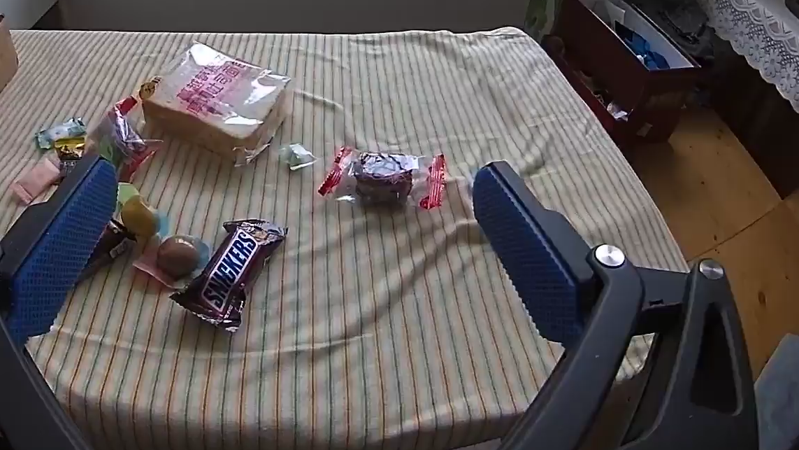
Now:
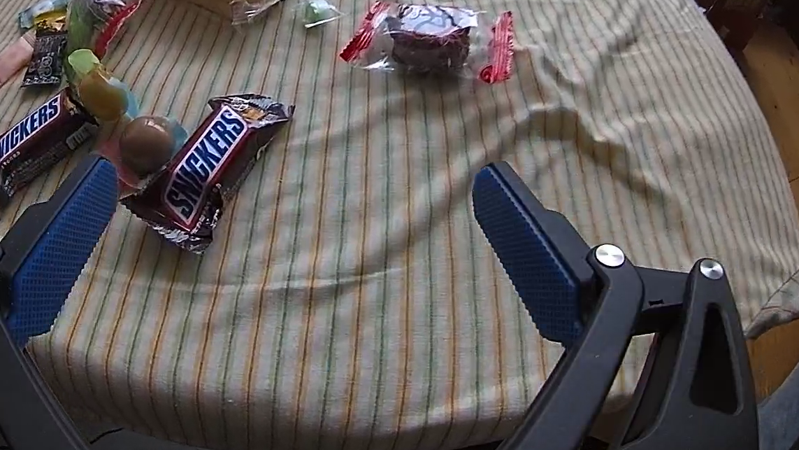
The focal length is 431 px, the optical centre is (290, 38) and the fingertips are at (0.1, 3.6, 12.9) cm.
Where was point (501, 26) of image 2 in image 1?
[436, 166]
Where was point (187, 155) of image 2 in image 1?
[217, 265]
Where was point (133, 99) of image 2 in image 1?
[163, 221]
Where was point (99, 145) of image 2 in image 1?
[136, 256]
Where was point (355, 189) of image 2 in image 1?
[335, 284]
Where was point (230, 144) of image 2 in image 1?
[247, 256]
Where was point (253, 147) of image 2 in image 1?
[261, 258]
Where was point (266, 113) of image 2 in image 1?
[268, 234]
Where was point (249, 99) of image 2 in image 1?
[254, 224]
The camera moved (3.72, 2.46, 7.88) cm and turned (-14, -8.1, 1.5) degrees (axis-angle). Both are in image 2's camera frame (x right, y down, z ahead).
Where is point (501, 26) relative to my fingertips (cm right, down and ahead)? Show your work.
In image 1: (436, 166)
Lens distortion: too large to triangulate
Depth by eye: about 20.6 cm
Right of the camera: about 11.0 cm
Down from the camera: about -0.6 cm
Offset = (right, down, depth) - fingertips = (11.0, -0.6, 20.6) - (0.1, 3.6, 12.9) = (10.9, -4.2, 7.7) cm
If I closed now, would that point be between the fingertips? no
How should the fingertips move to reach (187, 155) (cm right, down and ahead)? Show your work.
In image 1: (217, 265)
Lens distortion: noticeable, but triangulation still works here
Without the rotation = (217, 265) rotated by (14, 8.1, -1.5) degrees = (287, 143)
Disparity in x = 287 - 187 = 100 px
Pixels from centre = 287 - 290 = -3 px
Depth = (focal length * move right - pixels from centre * move ahead) / disparity = (431 * 3.72 - (-3) * 7.88) / 100 = (1603.32 - (-23.64)) / 100 = 1626.96 / 100 = 16.3 cm
Right of the camera: about -4.1 cm
Down from the camera: about 4.6 cm
Offset = (right, down, depth) - fingertips = (-4.1, 4.6, 16.3) - (0.1, 3.6, 12.9) = (-4.2, 1.0, 3.4) cm
If I closed now, would that point be between the fingertips? no
